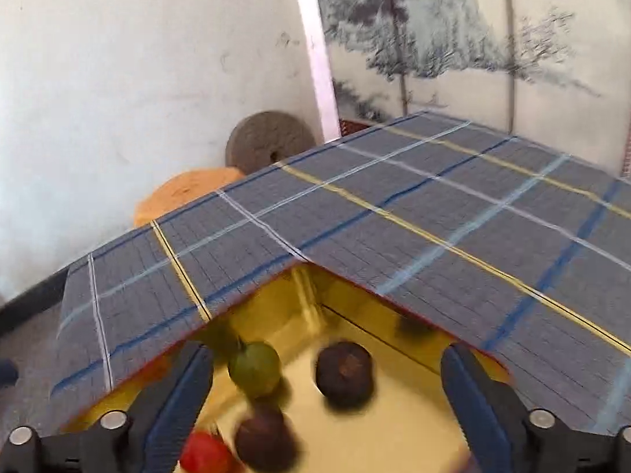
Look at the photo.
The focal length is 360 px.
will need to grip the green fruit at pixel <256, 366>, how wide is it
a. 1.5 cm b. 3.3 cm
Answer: b
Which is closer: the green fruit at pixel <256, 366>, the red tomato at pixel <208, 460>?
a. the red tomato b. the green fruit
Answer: a
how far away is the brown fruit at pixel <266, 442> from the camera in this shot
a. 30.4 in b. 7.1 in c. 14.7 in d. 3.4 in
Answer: b
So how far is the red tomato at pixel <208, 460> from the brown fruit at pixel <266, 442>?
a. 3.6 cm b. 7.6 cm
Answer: a
